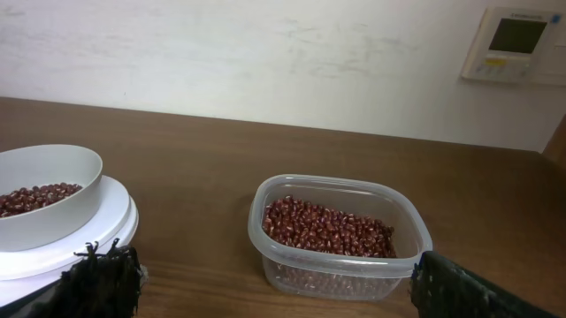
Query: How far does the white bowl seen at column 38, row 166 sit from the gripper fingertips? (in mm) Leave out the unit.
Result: 331
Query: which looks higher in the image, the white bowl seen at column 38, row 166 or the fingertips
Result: the white bowl seen at column 38, row 166
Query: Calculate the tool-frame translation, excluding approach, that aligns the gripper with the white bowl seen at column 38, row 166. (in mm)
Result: left 258 / down 62
